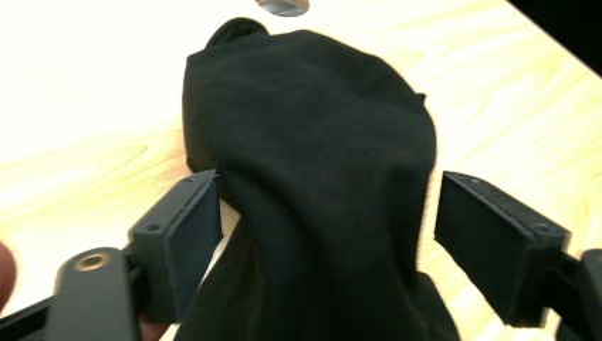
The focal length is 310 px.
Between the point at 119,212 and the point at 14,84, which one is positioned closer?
the point at 119,212

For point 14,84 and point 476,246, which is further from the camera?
point 14,84

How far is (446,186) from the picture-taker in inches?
3.75

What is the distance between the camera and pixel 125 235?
0.493 ft

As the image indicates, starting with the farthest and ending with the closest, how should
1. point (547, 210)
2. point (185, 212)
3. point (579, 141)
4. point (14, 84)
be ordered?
point (579, 141), point (547, 210), point (14, 84), point (185, 212)

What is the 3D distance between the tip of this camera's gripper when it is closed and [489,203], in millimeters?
53

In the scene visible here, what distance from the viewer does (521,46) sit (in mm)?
301

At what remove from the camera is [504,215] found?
72 millimetres

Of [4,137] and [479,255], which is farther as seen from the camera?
[4,137]

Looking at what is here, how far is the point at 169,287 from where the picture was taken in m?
0.07

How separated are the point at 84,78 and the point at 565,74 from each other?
1.313 feet

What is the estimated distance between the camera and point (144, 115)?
18.4 centimetres

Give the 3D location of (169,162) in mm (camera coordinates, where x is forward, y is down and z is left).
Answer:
(173, -5, 74)

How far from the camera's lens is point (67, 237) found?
0.14m

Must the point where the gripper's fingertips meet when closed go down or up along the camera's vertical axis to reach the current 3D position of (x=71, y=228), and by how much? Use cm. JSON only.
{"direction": "down", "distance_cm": 2.0}

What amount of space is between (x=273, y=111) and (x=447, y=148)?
15.0 centimetres

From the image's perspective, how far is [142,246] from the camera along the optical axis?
0.06 meters

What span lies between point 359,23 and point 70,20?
0.22 metres

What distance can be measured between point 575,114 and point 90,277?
353mm

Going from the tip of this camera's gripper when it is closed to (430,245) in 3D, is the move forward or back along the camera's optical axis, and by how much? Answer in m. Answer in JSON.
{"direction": "forward", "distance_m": 0.065}

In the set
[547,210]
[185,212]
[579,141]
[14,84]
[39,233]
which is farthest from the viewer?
[579,141]

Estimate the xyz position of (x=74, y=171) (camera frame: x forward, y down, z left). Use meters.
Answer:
(0.160, 0.000, 0.119)

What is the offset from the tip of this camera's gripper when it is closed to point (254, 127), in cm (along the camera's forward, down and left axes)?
(0.2, -2.4, 2.7)

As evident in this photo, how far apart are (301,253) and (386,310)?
2.7 cm

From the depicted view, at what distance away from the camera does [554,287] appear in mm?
64

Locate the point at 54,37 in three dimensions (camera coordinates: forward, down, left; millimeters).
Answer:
(199, -87, 160)
